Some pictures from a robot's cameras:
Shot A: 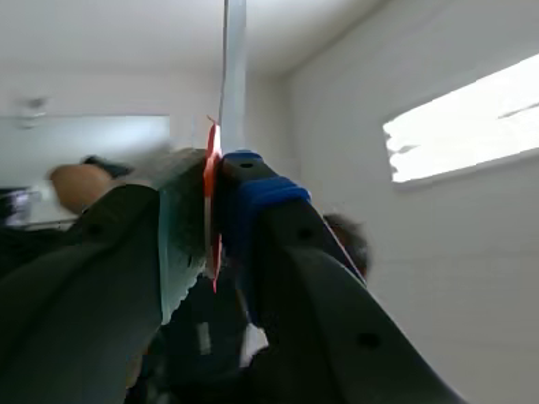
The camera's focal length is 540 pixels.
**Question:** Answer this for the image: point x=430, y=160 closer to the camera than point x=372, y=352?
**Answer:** no

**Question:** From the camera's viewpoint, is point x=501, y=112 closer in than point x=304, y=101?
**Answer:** yes

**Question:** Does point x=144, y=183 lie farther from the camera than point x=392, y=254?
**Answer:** no

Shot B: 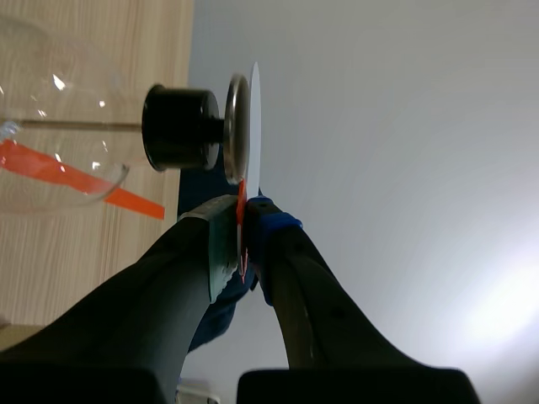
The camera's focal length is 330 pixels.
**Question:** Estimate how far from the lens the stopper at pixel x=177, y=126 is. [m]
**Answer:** 0.14 metres

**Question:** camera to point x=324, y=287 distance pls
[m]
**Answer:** 0.07 metres

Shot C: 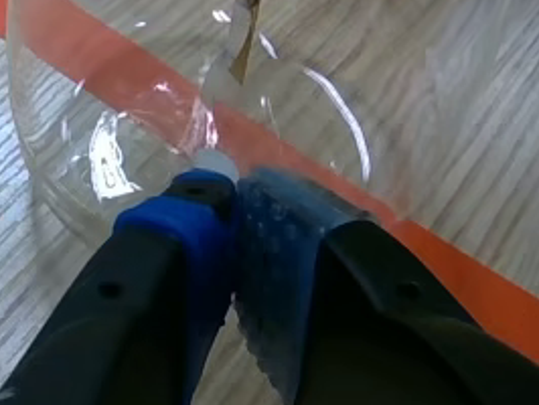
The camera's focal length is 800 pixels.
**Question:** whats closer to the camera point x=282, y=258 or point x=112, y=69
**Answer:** point x=282, y=258

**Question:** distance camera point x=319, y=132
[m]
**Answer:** 0.19 metres

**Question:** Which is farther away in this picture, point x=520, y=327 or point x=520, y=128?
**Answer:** point x=520, y=128

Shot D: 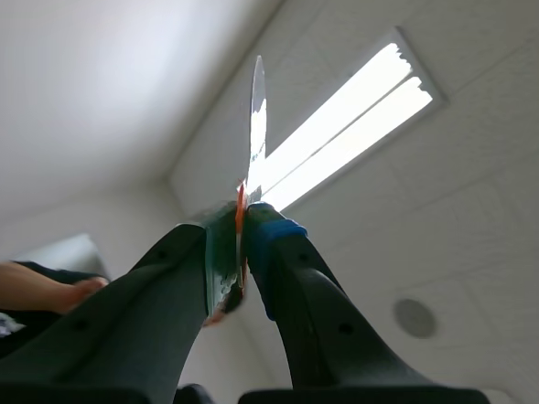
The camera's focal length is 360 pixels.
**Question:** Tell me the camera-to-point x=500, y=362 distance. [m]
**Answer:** 1.21 metres

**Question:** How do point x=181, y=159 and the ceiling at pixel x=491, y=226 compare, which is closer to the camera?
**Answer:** the ceiling at pixel x=491, y=226

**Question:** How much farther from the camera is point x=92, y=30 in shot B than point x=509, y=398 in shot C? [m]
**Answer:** 0.22 metres

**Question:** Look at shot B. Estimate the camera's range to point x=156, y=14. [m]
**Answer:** 0.44 metres

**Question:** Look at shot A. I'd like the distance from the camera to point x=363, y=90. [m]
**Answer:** 2.16 metres

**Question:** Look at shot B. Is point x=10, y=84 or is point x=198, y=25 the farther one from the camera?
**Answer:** point x=198, y=25

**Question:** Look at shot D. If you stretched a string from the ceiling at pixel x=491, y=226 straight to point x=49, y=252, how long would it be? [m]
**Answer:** 2.29 metres

